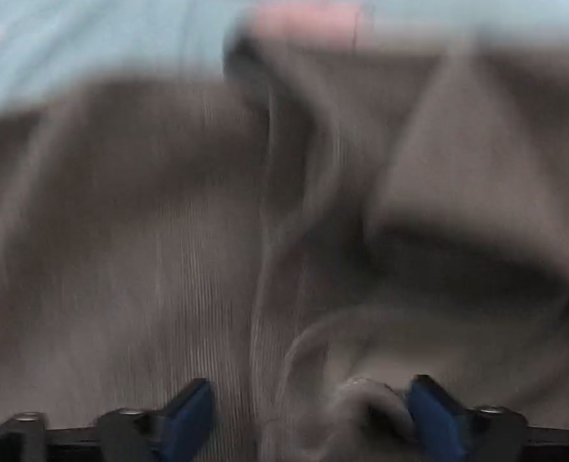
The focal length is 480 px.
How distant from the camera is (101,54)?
1.048 feet

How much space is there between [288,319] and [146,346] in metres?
0.052

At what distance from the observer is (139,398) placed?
0.153 metres

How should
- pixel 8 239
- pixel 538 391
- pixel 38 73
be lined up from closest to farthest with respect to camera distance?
pixel 538 391, pixel 8 239, pixel 38 73

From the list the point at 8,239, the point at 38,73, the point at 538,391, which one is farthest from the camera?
the point at 38,73

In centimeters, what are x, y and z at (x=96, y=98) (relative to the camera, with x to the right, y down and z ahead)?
(-8.8, -6.3, 20.8)

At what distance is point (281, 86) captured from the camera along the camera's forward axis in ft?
0.656

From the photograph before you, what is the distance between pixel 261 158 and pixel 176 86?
55 millimetres

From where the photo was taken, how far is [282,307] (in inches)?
6.33

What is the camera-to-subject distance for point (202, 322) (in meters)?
0.170

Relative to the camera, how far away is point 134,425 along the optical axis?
9.1cm

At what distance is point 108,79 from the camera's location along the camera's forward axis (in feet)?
0.689

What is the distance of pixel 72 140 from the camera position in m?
0.204

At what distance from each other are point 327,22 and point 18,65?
0.789 ft

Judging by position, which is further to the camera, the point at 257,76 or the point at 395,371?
the point at 257,76

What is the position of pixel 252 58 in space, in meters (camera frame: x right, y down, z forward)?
(-0.015, -0.080, 0.212)

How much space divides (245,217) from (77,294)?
0.073 metres

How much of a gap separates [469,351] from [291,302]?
6.2 cm

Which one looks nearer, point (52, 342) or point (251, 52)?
point (52, 342)

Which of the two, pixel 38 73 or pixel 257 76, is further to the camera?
pixel 38 73

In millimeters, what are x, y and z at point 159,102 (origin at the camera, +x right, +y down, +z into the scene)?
(-57, -59, 209)

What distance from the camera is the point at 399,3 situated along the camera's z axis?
1.288 feet

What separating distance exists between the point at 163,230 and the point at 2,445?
0.391 ft
